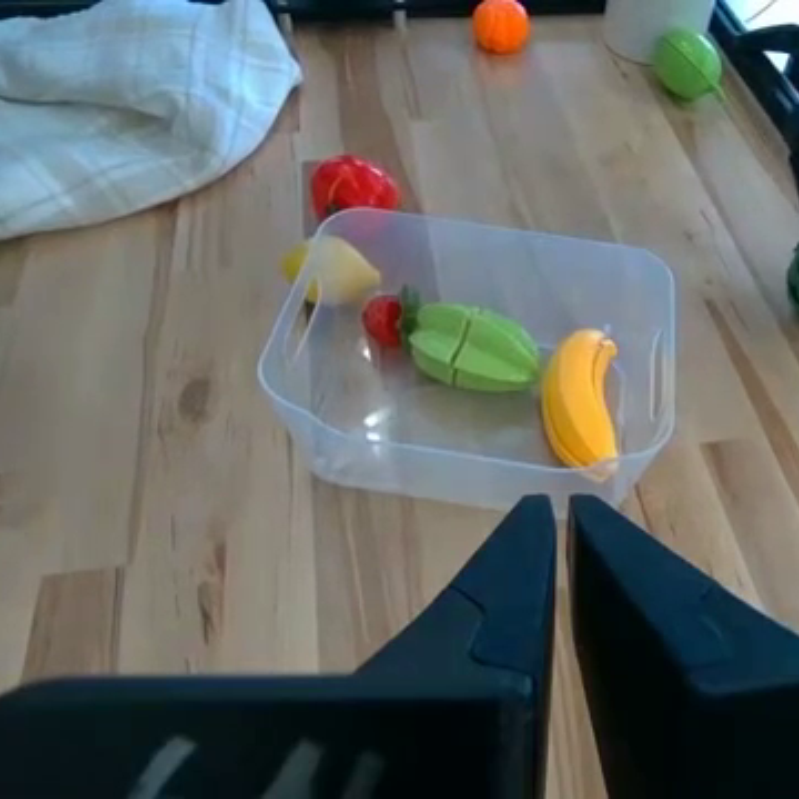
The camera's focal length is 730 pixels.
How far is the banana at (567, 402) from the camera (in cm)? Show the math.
True size ~ 3.6 cm
Opposite edges: (542, 403), (607, 402)
Size in the image = sqrt((607 - 542)**2 + (403 - 402)**2) = 65 px
Distance = focal length * true size / size in the image = 730 * 3.6 / 65 = 40.4 cm
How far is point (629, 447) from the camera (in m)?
0.424
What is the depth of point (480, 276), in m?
0.466
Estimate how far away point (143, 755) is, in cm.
3.7
